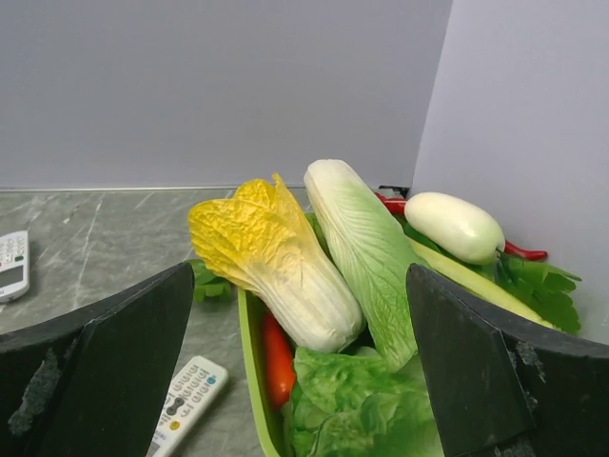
1. Is the carrot located at (277, 360) on the left or right of the gripper as seen in the photo?
A) left
B) right
A
2. What distance along the pointing axis separates the jaws from the carrot located at (277, 360)?
A) 4.9 in
B) 2.3 in
C) 0.5 in
D) 1.1 in
B
